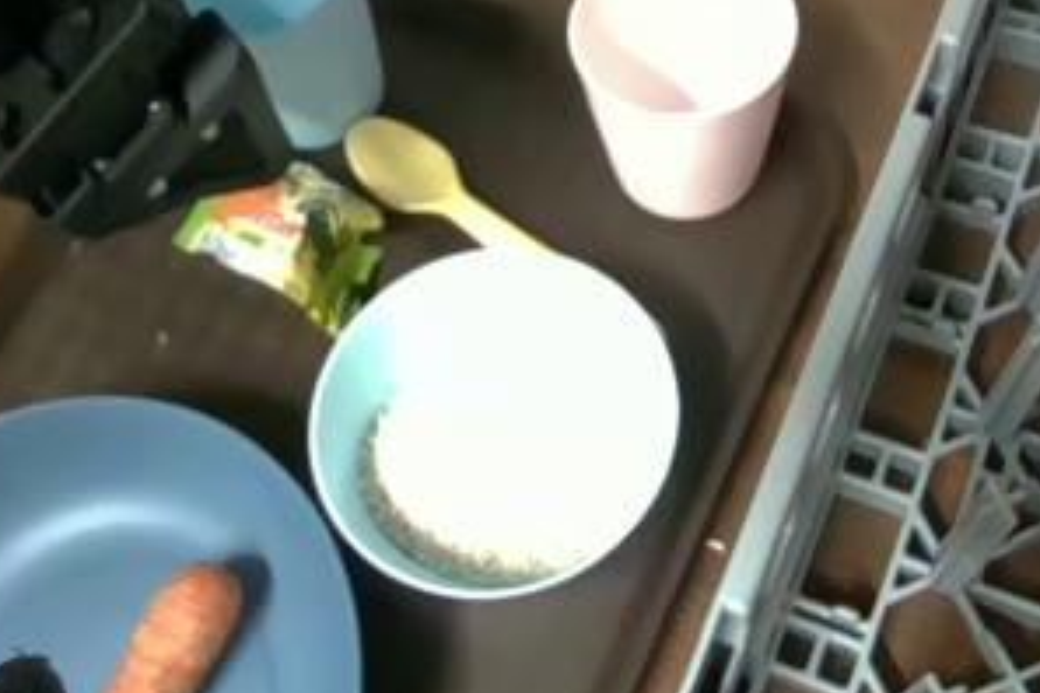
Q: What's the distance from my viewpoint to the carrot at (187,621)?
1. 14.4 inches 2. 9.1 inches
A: 1
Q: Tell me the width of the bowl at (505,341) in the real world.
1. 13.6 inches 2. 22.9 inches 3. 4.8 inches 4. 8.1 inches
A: 3
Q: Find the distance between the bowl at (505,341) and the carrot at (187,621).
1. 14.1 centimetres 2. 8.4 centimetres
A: 1
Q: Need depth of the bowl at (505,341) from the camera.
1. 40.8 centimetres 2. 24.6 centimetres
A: 1
